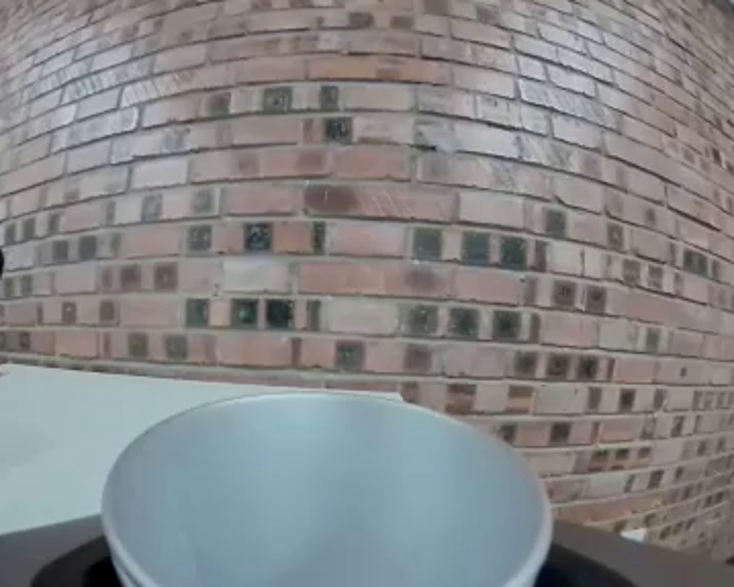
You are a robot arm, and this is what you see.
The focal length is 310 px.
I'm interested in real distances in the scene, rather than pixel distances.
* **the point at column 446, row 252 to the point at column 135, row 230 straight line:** 50 centimeters
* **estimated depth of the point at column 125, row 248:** 44 centimeters
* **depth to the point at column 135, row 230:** 44 centimeters
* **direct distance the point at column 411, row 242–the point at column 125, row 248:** 46 centimeters
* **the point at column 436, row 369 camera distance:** 46 centimeters
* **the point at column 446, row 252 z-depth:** 46 centimeters
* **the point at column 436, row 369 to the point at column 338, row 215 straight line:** 27 centimeters
